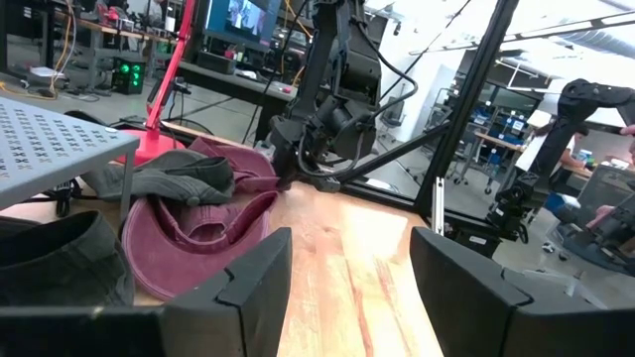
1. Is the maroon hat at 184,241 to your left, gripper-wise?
yep
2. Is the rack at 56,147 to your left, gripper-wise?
yep
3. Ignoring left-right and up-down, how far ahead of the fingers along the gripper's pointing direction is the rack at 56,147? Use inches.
4.9 inches
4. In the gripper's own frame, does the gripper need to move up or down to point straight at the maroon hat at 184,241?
down
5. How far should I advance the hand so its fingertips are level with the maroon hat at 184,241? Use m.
0.201 meters
